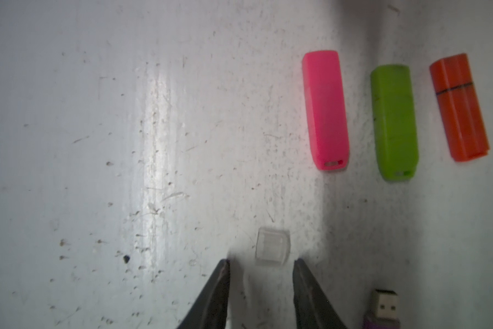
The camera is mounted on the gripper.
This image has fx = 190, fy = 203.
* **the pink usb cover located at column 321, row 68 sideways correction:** Right: 3.0 centimeters
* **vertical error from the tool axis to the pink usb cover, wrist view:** Up: 8.6 centimeters
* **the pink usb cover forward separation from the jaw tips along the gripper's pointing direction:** 4.4 centimeters
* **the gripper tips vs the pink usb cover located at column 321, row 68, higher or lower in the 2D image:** Lower
